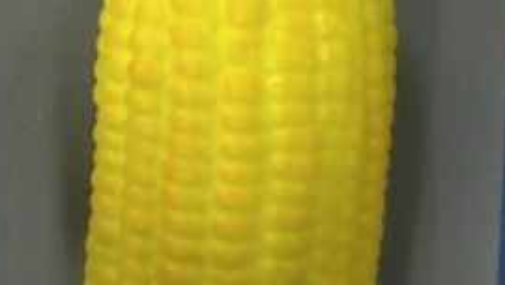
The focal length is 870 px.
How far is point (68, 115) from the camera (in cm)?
17.2
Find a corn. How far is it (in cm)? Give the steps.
Location: (245, 62)
Endpoints: (94, 169), (384, 183)
Span in pixels = sqrt((384 - 94)^2 + (183 - 169)^2) = 290 px
Actual span: about 4.8 cm
Depth = focal length * actual span / span in pixels = 870 * 4.8 / 290 = 14.4 cm
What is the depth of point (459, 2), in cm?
17.7
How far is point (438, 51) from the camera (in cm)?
17.7
